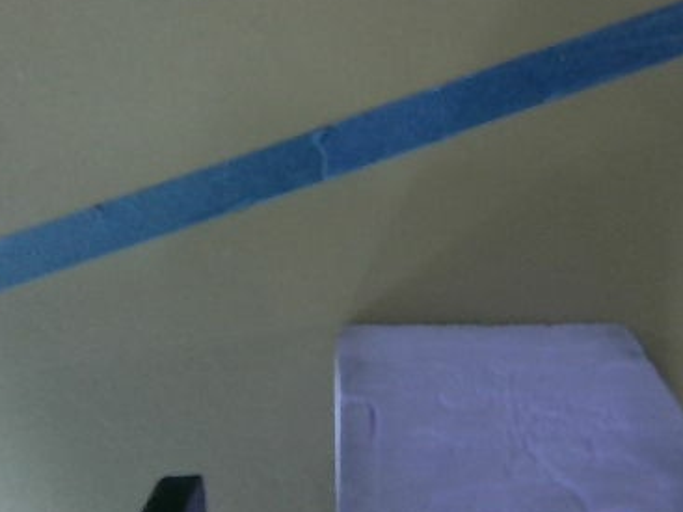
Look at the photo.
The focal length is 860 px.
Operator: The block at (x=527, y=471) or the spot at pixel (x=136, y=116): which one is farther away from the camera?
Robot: spot at pixel (x=136, y=116)
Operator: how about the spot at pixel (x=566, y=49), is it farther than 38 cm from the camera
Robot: No
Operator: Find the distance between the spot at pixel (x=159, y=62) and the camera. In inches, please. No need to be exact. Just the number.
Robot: 6
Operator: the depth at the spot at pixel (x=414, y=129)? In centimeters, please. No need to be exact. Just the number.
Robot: 16
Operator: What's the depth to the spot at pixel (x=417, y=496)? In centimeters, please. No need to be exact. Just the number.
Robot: 12
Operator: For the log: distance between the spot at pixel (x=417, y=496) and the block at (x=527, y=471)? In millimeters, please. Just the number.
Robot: 17
